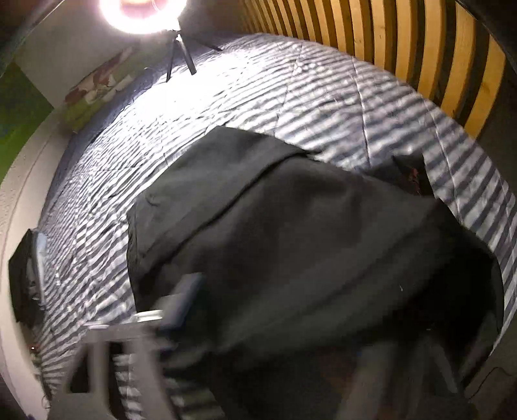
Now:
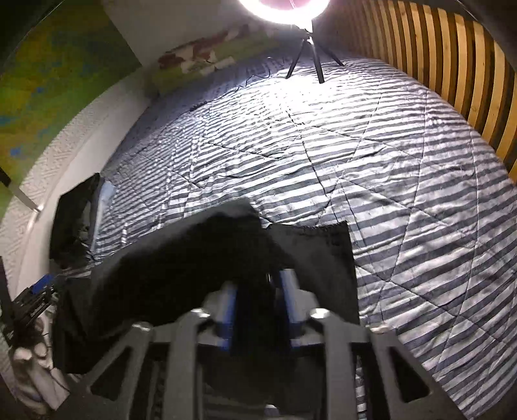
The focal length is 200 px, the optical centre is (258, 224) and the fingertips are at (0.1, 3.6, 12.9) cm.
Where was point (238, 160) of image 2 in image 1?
[116, 178]
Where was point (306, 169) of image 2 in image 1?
[161, 165]
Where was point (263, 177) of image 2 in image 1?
[131, 187]
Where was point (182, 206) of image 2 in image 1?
[84, 236]
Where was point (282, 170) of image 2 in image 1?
[143, 175]
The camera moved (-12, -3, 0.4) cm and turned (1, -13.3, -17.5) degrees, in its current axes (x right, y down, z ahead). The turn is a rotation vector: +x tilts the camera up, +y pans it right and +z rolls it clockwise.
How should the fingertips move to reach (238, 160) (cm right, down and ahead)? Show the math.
In image 1: (116, 178)
Lens distortion: too large to triangulate
Depth by eye ≈ 34.7 cm
Right of the camera ≈ -3.6 cm
Down from the camera ≈ -11.7 cm
From the fingertips = (right, down, depth) − fingertips = (-3.6, -11.7, 34.7) − (0.1, 3.6, 12.9) = (-3.7, -15.3, 21.8) cm
Between the fingers? no
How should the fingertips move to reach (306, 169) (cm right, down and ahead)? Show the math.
In image 1: (161, 165)
Lens distortion: too large to triangulate
Depth by eye ≈ 28.2 cm
Right of the camera ≈ 7.0 cm
Down from the camera ≈ -8.2 cm
From the fingertips = (right, down, depth) − fingertips = (7.0, -8.2, 28.2) − (0.1, 3.6, 12.9) = (6.9, -11.8, 15.3) cm
Between the fingers? no
